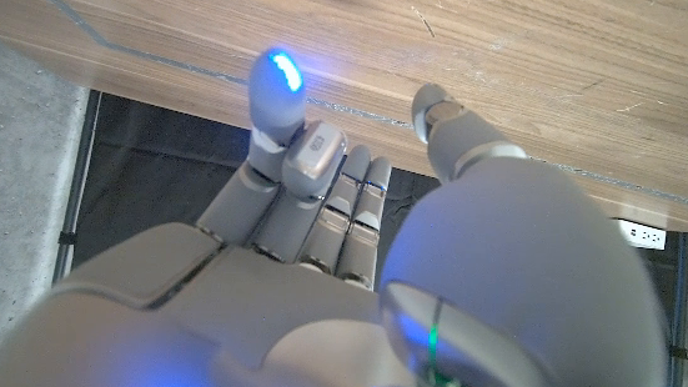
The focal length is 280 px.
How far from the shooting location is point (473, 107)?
1.106ft

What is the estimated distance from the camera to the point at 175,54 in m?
0.354

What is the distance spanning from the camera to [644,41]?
204 millimetres

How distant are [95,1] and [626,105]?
535 millimetres

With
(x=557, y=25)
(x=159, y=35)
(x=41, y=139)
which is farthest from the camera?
(x=41, y=139)

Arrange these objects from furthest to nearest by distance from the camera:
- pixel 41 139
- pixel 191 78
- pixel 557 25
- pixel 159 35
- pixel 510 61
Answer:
pixel 41 139 → pixel 191 78 → pixel 159 35 → pixel 510 61 → pixel 557 25

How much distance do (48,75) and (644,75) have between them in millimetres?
881

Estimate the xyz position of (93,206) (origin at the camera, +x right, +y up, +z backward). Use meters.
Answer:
(-0.585, -0.029, -0.615)

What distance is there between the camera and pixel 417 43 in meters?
0.248

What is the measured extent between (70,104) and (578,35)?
0.856 metres

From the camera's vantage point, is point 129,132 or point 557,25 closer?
point 557,25

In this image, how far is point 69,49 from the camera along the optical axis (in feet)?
1.305

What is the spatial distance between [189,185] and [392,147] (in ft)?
1.563

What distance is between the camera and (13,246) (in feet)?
1.680

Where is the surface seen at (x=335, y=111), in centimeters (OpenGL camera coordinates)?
(-1.4, 11.7, -43.1)

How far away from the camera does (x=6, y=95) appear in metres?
0.456

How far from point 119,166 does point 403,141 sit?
0.645 metres

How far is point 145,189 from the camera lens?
2.064 feet

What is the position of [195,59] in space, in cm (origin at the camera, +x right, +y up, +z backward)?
(-19.4, 16.1, -35.4)

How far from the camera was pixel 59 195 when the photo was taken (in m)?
0.588

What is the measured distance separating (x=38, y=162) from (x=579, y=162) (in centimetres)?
97.7

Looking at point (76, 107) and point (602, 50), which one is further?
point (76, 107)

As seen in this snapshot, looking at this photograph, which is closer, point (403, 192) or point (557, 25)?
point (557, 25)
